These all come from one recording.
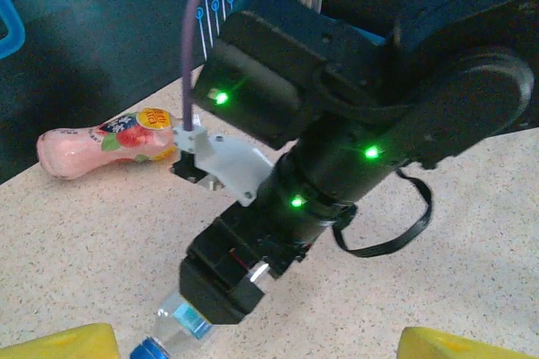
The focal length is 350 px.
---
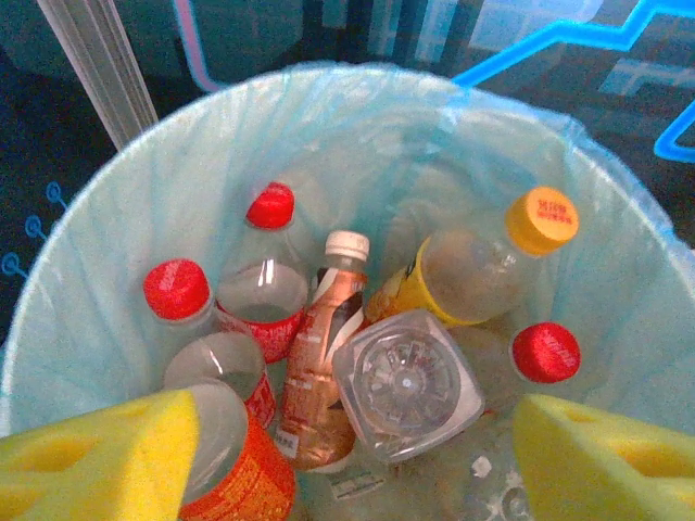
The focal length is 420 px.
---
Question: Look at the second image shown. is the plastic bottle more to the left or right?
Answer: right

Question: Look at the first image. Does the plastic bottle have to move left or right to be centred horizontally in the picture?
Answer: right

